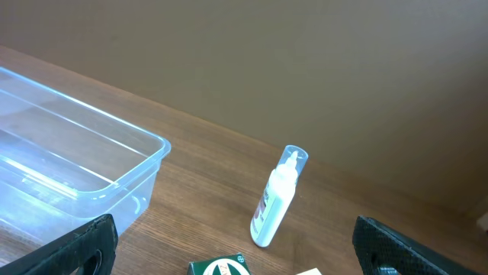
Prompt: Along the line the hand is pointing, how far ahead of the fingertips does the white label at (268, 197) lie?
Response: About 179 mm, forward only.

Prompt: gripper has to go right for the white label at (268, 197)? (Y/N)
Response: Y

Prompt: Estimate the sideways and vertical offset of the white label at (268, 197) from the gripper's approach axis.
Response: You'd move 33 mm right and 127 mm down.

